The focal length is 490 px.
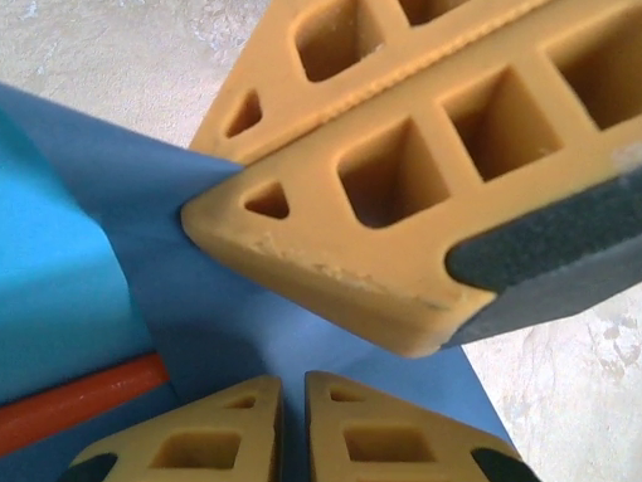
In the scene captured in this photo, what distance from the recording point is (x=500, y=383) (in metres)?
0.32

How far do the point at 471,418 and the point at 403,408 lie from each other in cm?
4.2

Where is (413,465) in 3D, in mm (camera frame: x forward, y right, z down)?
(63, 11, 28)

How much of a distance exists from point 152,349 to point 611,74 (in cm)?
7.7

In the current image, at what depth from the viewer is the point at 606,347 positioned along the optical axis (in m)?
0.38

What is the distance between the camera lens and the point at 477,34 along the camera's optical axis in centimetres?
5.3

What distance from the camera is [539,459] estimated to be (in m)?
0.32

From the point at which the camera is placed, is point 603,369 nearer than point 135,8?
No

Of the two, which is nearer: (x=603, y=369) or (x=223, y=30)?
(x=223, y=30)

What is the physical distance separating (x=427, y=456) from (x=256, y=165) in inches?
1.81

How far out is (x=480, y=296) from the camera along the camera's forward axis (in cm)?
4.7

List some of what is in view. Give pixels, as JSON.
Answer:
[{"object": "gift box", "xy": [14, 427]}]

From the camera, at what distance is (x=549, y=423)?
0.33m

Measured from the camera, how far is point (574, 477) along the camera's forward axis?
0.33 meters

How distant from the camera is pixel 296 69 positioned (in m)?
0.06

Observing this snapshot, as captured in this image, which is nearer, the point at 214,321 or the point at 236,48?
the point at 214,321

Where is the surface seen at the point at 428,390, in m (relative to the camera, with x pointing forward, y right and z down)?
(0.109, 0.023, 0.032)
